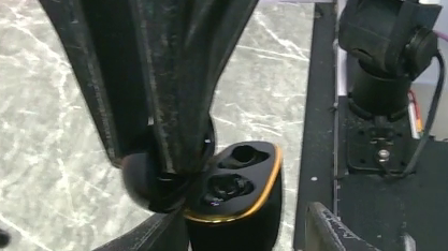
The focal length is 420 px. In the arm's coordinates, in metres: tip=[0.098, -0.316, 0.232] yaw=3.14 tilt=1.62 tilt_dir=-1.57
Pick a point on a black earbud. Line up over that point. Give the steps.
Black earbud: at (233, 209)
Where the gripper would land: (247, 211)
Gap right in the image: about 0.000 m
Gap up in the image: about -0.023 m
Image right, in the arm's axes = (cos(yaw), sin(yaw)) = (cos(3.14), sin(3.14)) = (-1.000, 0.002)
Image up, in the arm's axes = (-sin(yaw), cos(yaw)) = (-0.002, -1.000)
Move = gap right * image right + gap up * image up = 0.000 * (-1.000, 0.002) + (-0.023) * (-0.002, -1.000) = (0.000, 0.023) m
Goal = tip + move = (0.098, -0.316) + (0.000, 0.023) = (0.098, -0.293) m
Length of the move = sqrt(0.000^2 + 0.023^2) = 0.023 m
Lined up before moving (within 0.02 m)? 0.023 >= 0.02, so no
